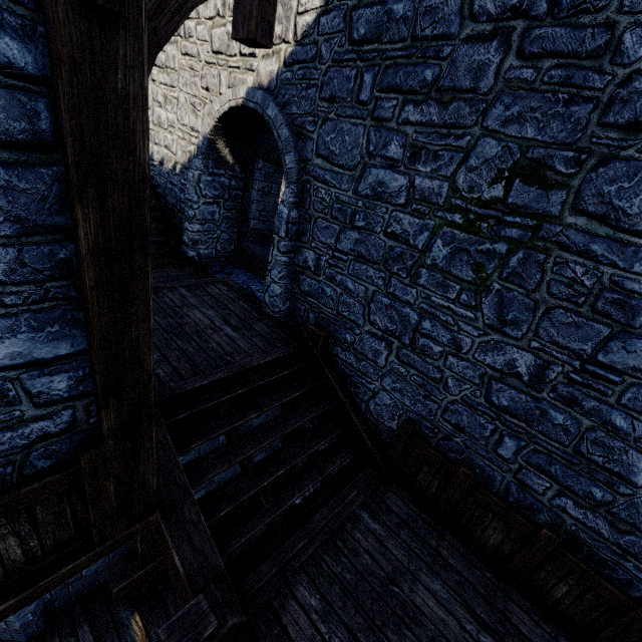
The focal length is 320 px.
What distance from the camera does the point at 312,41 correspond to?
15.4 ft

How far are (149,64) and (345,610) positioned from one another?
5.51 metres

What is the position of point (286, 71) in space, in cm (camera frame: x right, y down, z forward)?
(-55, -397, 511)

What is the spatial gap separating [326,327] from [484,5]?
14.4 ft

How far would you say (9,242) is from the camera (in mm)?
1511

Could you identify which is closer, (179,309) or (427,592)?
(427,592)

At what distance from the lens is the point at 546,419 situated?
11.9 ft

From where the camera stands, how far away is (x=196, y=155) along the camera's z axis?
7148 mm

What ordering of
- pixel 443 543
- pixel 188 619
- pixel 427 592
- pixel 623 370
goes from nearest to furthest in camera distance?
pixel 188 619
pixel 623 370
pixel 427 592
pixel 443 543

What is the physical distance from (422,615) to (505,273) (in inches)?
155

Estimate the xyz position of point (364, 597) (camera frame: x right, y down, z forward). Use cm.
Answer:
(49, 312, 363)

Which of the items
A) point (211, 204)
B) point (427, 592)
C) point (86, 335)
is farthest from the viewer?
point (211, 204)

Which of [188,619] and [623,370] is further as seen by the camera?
[623,370]

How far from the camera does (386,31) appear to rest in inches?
155

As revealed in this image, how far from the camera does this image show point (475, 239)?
12.3ft

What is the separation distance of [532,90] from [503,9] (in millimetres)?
860

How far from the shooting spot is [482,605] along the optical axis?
382cm

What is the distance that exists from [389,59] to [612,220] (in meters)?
3.13

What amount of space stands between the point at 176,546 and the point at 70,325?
8.45ft

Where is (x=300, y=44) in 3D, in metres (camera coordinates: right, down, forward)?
(-0.31, -4.16, 4.83)

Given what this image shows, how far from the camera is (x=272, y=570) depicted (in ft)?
11.8

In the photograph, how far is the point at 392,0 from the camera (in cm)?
382

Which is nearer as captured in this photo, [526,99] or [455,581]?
[526,99]
